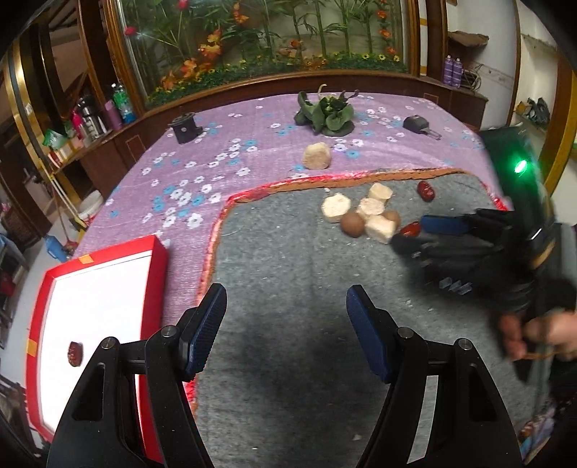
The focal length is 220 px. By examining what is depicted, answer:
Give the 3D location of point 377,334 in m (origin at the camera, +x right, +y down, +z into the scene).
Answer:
(0.035, 0.038, 0.074)

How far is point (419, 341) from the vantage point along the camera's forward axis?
6.7 cm

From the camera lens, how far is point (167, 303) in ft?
0.651

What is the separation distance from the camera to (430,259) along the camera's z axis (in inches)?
5.13

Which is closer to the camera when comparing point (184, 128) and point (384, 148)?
point (384, 148)

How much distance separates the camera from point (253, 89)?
1084 mm

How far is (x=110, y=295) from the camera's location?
0.197 m

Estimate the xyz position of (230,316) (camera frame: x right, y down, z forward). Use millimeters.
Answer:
(-47, 70, 178)

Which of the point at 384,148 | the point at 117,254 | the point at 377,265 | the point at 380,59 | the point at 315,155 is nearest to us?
the point at 377,265

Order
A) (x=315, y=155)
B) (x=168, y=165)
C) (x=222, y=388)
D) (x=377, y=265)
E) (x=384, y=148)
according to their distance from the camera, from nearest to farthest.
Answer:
(x=222, y=388), (x=377, y=265), (x=315, y=155), (x=384, y=148), (x=168, y=165)

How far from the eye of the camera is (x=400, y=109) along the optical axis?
465 millimetres

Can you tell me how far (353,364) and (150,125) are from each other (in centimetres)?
161.3

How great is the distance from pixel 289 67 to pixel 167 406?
145.7 centimetres

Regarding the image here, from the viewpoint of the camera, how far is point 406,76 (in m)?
0.985

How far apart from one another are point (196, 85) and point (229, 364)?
1.448 metres

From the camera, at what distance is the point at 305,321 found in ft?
0.554

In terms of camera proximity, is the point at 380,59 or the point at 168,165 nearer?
the point at 168,165

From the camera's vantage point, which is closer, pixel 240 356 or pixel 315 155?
pixel 240 356

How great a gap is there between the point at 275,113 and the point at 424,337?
557mm

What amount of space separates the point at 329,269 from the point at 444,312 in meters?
0.116

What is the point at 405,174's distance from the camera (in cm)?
26.7

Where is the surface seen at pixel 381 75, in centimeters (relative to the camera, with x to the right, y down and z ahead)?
(58.8, -98.3, 101.4)

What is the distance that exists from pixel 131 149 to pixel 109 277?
140.6 centimetres
